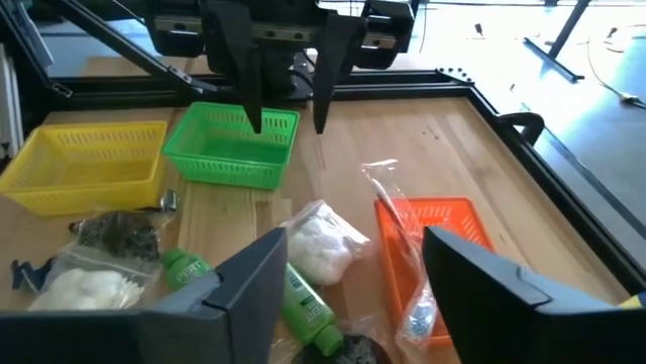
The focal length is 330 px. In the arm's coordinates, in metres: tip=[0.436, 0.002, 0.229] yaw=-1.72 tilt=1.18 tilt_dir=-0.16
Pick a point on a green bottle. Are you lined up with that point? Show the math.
Green bottle: at (302, 302)
Where the gripper would land if lowered straight down: below the image
Gap right in the image ≈ -0.029 m
Gap up in the image ≈ 0.076 m
Image right, in the arm's axes = (cos(yaw), sin(yaw)) = (cos(-1.72), sin(-1.72)) = (-0.149, -0.989)
Image up, in the arm's axes = (-sin(yaw), cos(yaw)) = (0.989, -0.149)
Move = gap right * image right + gap up * image up = -0.029 * (-0.149, -0.989) + 0.076 * (0.989, -0.149) = (0.079, 0.017) m
Goal = tip + move = (0.436, 0.002) + (0.079, 0.017) = (0.515, 0.019) m
Length of the move = sqrt(0.079^2 + 0.017^2) = 0.081 m
Lined up (within 0.02 m)? 0.081 >= 0.02, so no
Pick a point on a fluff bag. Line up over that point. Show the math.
Fluff bag: at (323, 243)
Where the gripper would land if lowered straight down: below the image
Gap right in the image ≈ -0.009 m
Gap up in the image ≈ 0.143 m
Image right, in the arm's axes = (cos(yaw), sin(yaw)) = (cos(-1.72), sin(-1.72)) = (-0.149, -0.989)
Image up, in the arm's axes = (-sin(yaw), cos(yaw)) = (0.989, -0.149)
Move = gap right * image right + gap up * image up = -0.009 * (-0.149, -0.989) + 0.143 * (0.989, -0.149) = (0.143, -0.012) m
Goal = tip + move = (0.436, 0.002) + (0.143, -0.012) = (0.579, -0.010) m
Length of the move = sqrt(0.143^2 + (-0.012)^2) = 0.144 m
Lined up to begin with (within 0.02 m)? 0.144 >= 0.02, so no
